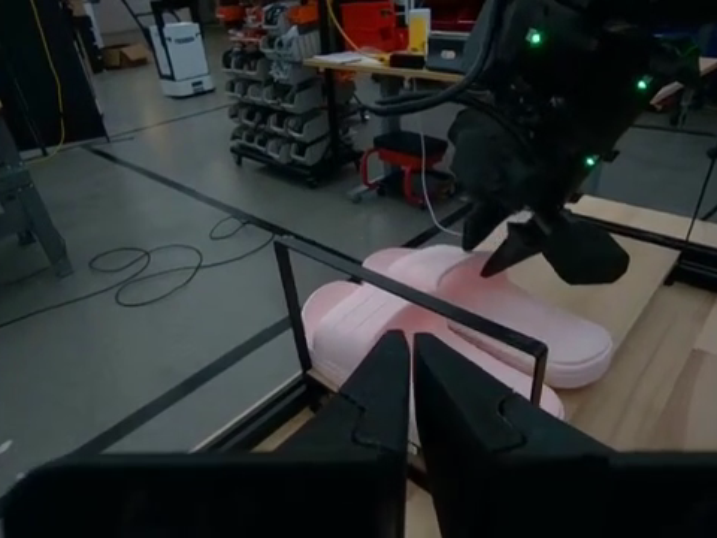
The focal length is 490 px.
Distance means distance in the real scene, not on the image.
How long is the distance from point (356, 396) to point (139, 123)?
522.7 centimetres

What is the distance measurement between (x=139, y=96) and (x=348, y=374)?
227.51 inches

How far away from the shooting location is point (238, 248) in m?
2.486

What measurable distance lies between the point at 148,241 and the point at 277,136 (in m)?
1.044

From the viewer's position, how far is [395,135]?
285.5 centimetres

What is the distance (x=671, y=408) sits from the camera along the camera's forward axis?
412 millimetres

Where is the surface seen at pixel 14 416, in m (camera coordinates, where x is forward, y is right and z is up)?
(1.604, -1.144, -0.489)

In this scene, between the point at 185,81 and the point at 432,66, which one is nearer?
the point at 432,66

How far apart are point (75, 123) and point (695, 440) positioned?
14.883 ft

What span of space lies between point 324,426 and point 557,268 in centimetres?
31.7

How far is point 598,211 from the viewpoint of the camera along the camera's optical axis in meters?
0.725

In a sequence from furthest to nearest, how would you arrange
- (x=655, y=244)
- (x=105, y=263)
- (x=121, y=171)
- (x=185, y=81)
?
1. (x=185, y=81)
2. (x=121, y=171)
3. (x=105, y=263)
4. (x=655, y=244)

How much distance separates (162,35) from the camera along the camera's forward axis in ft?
16.606

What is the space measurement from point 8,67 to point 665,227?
13.994 feet

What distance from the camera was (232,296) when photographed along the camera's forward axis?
83.53 inches

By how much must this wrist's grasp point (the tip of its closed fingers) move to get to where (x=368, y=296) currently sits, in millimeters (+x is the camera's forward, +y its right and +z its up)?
(313, -3, -4)

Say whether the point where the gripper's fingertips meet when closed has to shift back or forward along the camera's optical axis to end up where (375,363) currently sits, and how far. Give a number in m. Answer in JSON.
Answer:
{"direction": "back", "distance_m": 0.022}

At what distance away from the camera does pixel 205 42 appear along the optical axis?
18.210 feet

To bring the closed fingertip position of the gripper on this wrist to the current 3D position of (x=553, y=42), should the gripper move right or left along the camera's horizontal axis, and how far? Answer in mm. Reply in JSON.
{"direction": "right", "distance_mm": 106}

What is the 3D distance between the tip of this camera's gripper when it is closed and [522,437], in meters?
0.050

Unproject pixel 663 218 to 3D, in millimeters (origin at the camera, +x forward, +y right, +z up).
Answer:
(690, 443, 73)

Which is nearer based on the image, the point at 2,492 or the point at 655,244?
the point at 655,244

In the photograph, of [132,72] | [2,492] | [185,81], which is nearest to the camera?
[2,492]

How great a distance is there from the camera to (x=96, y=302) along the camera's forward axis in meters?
2.148

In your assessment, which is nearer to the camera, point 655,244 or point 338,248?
point 655,244

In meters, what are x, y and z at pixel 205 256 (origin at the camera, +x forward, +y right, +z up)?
(2.430, -0.765, 0.063)

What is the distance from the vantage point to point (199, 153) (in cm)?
378.6
